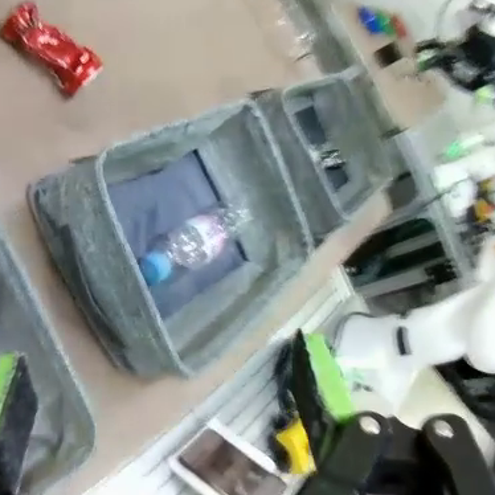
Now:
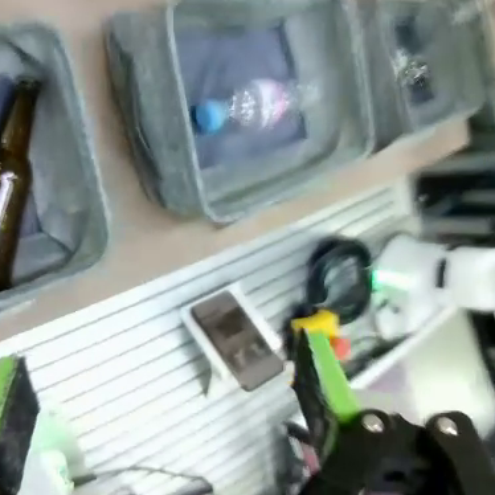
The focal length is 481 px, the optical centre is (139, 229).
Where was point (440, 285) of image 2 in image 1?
[403, 352]
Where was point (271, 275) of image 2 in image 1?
[245, 400]
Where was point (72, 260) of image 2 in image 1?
[59, 454]
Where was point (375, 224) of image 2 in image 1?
[325, 316]
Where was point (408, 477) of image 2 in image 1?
on the gripper
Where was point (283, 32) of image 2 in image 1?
[201, 156]
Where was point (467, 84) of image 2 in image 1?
[378, 154]
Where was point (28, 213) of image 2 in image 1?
hidden
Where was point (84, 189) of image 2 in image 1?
[53, 379]
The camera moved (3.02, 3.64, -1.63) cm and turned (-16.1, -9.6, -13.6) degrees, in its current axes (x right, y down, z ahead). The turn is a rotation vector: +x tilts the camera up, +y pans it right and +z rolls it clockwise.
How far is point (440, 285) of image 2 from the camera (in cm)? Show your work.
Same point in image 1: (403, 352)
Lens distortion: too large to triangulate
Estimated depth ~ 74.3 cm
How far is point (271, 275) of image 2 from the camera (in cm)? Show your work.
Same point in image 1: (245, 400)
Lens distortion: too large to triangulate
Estimated depth ~ 75.9 cm
